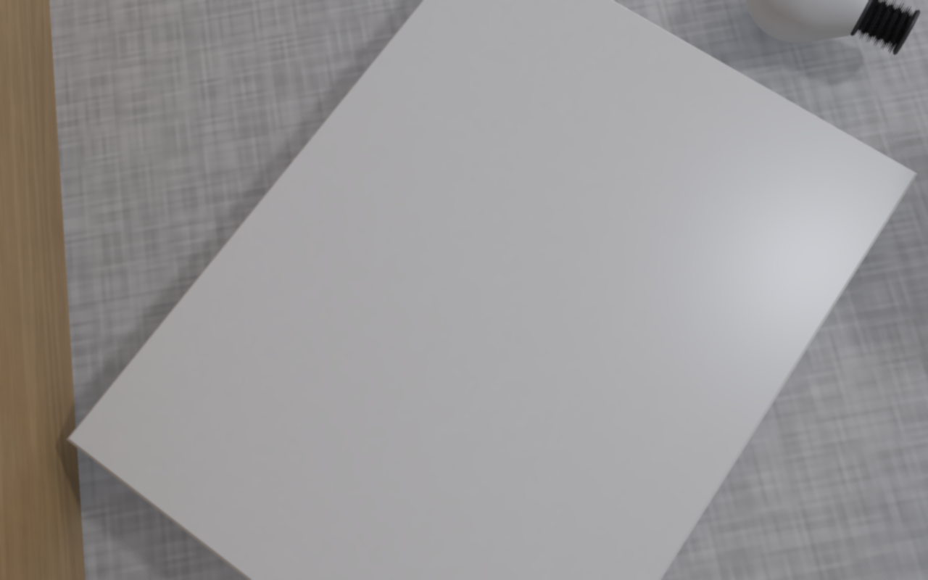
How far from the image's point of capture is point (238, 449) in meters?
0.323

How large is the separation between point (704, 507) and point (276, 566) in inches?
4.99

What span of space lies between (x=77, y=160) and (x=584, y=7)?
18.8 centimetres

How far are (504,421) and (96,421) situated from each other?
0.126 m

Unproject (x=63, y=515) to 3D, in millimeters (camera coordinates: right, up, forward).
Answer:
(-124, -70, 329)

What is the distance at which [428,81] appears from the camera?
358 millimetres

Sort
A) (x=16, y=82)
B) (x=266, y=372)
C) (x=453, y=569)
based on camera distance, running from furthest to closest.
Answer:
(x=16, y=82), (x=266, y=372), (x=453, y=569)

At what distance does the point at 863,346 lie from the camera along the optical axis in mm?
349

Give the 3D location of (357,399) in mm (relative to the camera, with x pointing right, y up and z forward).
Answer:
(-33, -34, 326)

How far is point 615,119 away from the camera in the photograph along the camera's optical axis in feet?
1.151

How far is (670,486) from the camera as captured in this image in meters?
0.314

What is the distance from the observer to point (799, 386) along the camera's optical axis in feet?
1.134

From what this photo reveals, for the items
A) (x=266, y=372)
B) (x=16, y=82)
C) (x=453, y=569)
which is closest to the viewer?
(x=453, y=569)

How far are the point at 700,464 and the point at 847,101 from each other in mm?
149

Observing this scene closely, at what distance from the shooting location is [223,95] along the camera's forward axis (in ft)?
1.273

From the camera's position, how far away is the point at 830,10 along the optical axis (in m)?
0.355

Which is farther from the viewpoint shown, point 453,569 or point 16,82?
point 16,82

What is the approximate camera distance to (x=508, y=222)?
0.341 m

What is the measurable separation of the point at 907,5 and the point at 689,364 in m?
0.169

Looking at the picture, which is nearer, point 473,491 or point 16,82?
point 473,491

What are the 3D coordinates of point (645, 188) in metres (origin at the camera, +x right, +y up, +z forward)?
(0.059, 0.033, 0.343)

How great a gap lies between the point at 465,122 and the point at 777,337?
0.400ft
